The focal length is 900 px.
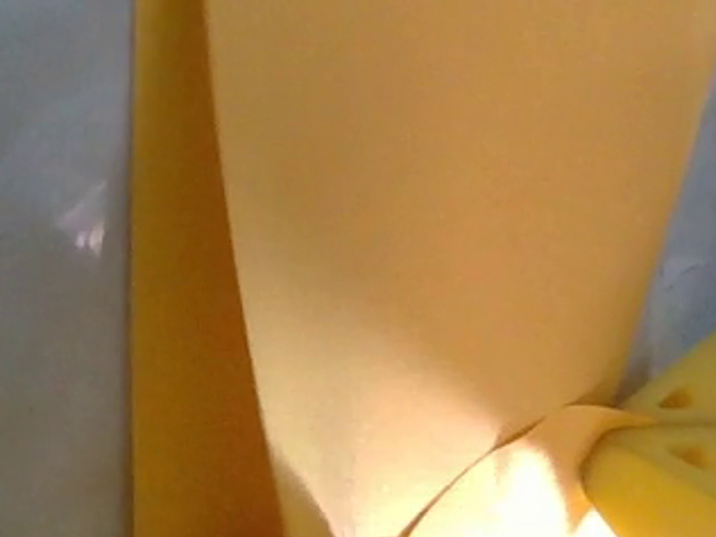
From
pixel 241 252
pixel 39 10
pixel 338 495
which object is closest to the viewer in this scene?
pixel 39 10

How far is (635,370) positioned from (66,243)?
0.121 meters

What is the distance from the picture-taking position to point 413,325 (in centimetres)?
10.1

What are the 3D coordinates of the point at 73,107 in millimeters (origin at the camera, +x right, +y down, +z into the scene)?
(-19, -11, 60)

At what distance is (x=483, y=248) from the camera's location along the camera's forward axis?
106mm

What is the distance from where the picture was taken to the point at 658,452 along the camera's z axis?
5.54 inches

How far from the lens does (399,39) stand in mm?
82

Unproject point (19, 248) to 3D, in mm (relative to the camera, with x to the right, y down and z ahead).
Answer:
(-23, -1, 61)

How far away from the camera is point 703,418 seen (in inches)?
5.72

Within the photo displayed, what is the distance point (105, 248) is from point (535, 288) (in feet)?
0.224

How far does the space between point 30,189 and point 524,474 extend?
97 mm

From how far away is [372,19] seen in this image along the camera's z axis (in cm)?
7.9

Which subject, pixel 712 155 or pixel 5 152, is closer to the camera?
pixel 5 152

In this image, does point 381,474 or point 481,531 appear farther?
point 481,531

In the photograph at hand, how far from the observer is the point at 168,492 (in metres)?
0.081

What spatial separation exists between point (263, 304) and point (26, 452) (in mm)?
24

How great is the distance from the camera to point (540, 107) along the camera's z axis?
0.343 ft

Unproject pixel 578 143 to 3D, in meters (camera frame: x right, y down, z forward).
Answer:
(0.028, -0.016, 0.115)

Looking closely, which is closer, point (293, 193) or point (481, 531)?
point (293, 193)

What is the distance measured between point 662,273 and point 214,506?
96 mm

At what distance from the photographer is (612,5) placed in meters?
0.109

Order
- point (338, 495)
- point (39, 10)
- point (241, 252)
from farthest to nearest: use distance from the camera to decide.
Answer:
1. point (338, 495)
2. point (241, 252)
3. point (39, 10)
